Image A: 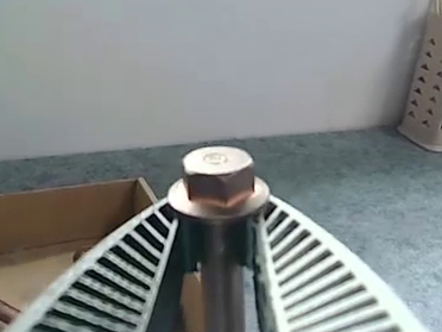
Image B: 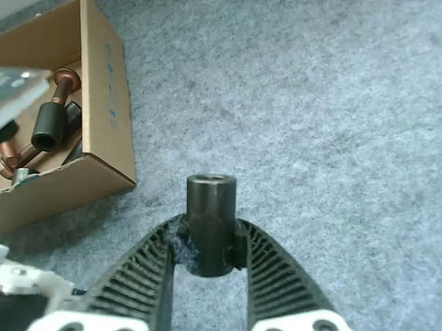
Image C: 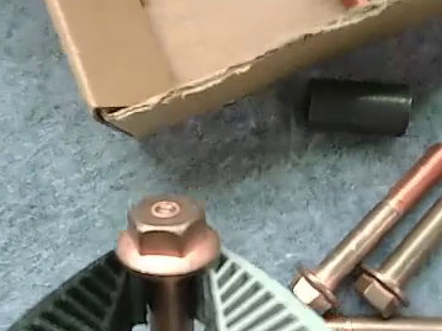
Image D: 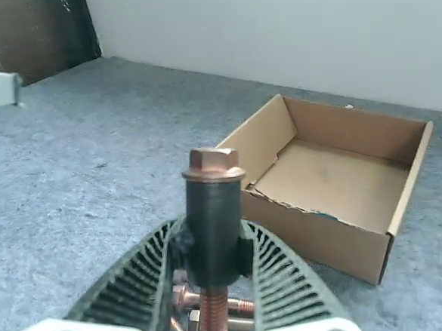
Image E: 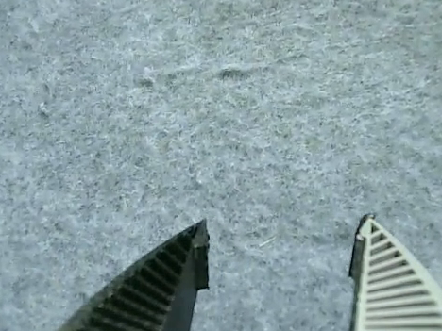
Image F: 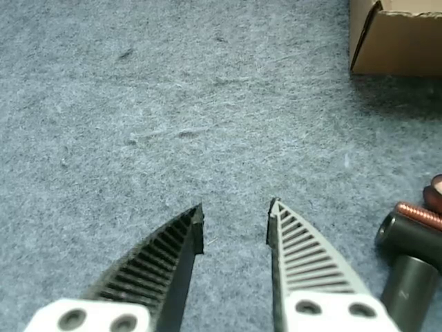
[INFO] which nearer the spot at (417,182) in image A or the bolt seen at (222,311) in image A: bolt seen at (222,311) in image A
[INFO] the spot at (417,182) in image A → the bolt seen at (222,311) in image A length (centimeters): 50.0
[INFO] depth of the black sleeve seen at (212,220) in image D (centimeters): 10.6
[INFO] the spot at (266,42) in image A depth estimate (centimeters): 55.5
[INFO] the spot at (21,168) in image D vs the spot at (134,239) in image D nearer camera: spot at (134,239) in image D
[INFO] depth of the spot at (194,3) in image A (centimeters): 49.6
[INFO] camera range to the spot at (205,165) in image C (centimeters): 21.2
